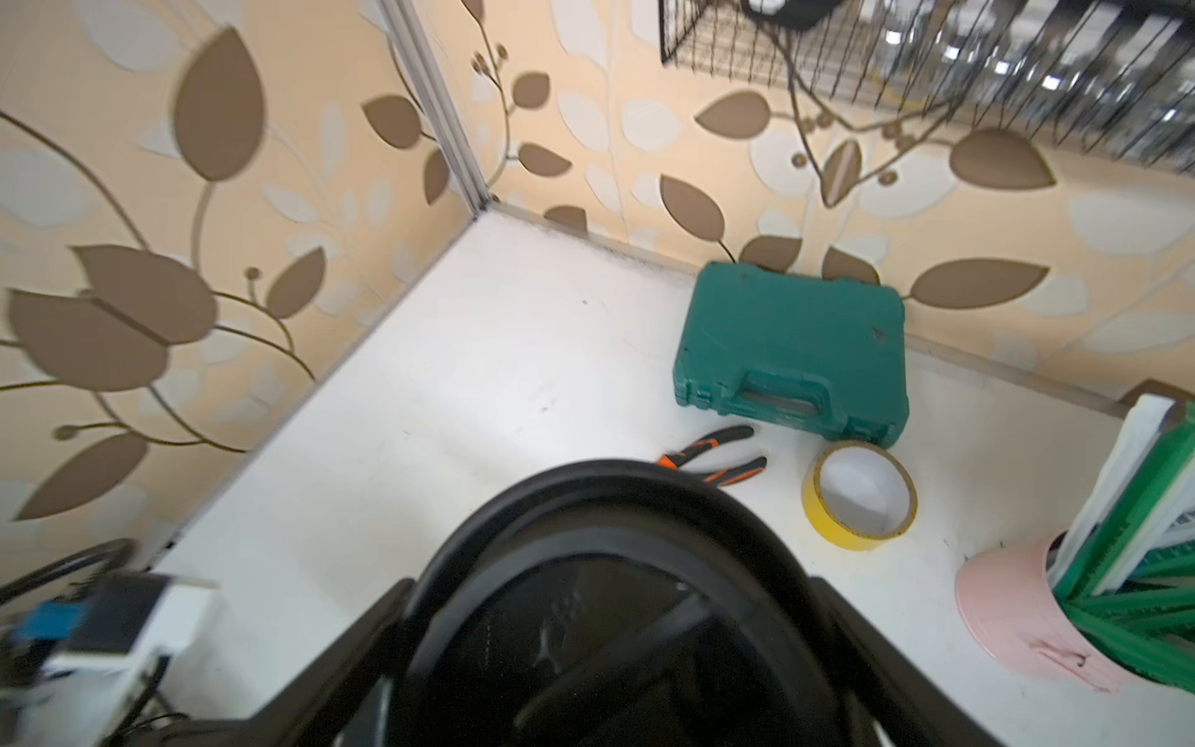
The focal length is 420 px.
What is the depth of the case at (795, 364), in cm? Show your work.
Physical size ≈ 18.1 cm
Endpoints: (784, 425), (813, 277)
Size in pixels = √((813 - 784)² + (425 - 277)²) = 151 px
Distance from the camera = focal length · physical size / size in pixels = 420 · 18.1 / 151 = 50.3 cm
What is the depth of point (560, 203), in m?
0.712
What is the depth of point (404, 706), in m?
0.076
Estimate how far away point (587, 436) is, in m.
0.513
